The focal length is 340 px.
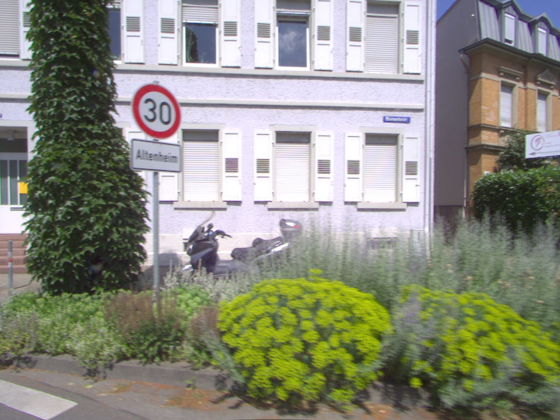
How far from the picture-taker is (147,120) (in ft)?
12.1

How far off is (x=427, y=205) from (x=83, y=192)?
8.86m

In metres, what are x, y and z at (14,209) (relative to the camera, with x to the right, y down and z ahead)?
(-7.43, -0.01, 9.38)

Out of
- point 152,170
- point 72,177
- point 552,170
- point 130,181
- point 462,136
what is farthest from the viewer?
point 462,136

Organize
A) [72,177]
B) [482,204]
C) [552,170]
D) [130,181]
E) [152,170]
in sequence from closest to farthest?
[152,170], [72,177], [130,181], [552,170], [482,204]

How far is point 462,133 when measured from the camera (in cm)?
1555

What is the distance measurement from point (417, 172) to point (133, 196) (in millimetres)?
8031

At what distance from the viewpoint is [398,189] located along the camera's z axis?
10076mm

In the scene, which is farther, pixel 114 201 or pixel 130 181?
pixel 130 181

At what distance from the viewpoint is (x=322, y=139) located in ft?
31.6

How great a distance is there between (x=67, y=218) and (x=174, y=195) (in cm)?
521

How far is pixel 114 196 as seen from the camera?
424 centimetres

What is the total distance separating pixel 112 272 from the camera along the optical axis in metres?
4.25

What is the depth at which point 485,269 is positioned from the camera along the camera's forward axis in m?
4.33

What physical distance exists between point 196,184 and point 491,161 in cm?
1226

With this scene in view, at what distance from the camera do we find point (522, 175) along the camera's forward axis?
11.8 metres

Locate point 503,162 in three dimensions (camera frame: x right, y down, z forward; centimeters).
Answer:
(897, -184, 1414)

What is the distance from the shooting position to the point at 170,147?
3.88 metres

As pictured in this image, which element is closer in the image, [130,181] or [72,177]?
[72,177]

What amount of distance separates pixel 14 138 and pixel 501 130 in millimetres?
17461

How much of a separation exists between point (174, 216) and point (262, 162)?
9.15ft

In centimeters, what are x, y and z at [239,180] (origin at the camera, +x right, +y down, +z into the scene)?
(-112, -77, 940)
